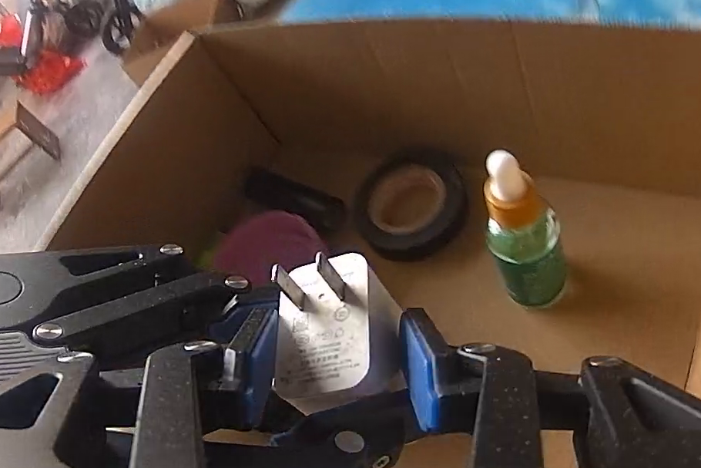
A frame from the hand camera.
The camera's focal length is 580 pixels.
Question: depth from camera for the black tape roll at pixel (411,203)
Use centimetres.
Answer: I'd estimate 35.4 cm.

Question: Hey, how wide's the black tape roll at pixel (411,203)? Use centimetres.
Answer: I'd estimate 7.1 cm.

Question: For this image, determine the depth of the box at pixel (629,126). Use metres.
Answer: Around 0.261 m.

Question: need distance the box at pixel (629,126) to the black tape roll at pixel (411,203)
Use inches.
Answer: Approximately 5.6 in.

